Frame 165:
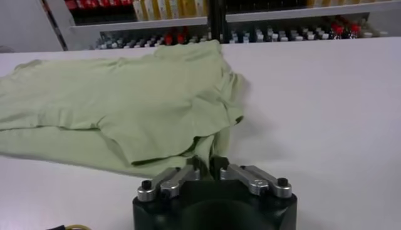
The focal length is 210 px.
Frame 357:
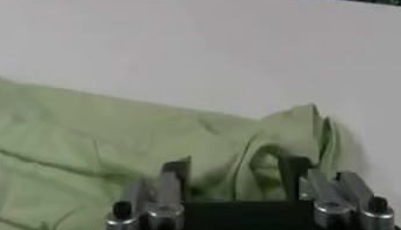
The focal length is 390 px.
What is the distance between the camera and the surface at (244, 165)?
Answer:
about 29.6 cm
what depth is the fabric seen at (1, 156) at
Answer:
about 36.1 cm
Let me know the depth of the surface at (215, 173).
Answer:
about 30.6 cm
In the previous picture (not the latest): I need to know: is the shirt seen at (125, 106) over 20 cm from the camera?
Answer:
yes
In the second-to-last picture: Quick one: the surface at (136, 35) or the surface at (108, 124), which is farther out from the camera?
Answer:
the surface at (136, 35)
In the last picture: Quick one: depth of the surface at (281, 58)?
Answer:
about 47.4 cm
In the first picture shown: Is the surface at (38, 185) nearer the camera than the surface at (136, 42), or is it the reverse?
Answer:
the surface at (38, 185)
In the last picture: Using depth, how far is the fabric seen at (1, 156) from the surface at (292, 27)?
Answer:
about 38.3 cm
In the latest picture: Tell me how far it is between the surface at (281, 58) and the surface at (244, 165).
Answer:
about 21.9 cm
